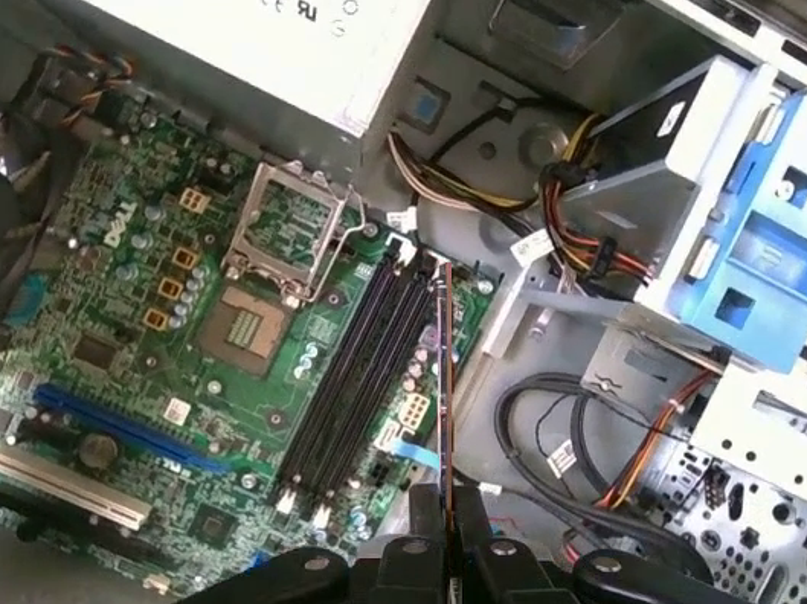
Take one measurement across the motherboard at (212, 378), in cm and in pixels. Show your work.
Actual span ≈ 24.6 cm
Endpoints: (126, 574), (304, 172)
Apparent span = √((304 - 126)² + (574 - 172)²) = 440 px
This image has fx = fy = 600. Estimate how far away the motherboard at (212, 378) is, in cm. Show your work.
Depth = focal length × actual span / apparent span = 600 × 24.6 / 440 = 33.5 cm
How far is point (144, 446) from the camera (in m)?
0.329
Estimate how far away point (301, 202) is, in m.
0.329
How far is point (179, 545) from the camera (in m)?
0.340
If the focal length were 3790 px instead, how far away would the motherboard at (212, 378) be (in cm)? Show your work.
Depth = focal length × actual span / apparent span = 3790 × 24.6 / 440 = 211.9 cm
